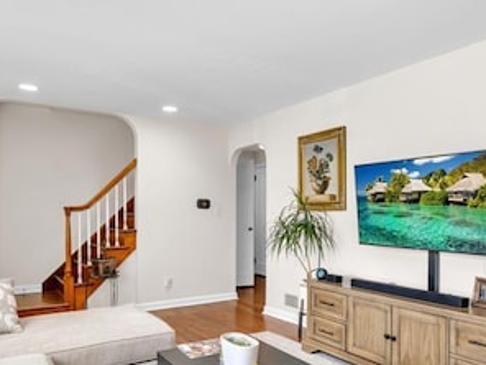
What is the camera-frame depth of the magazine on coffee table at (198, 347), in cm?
228.5
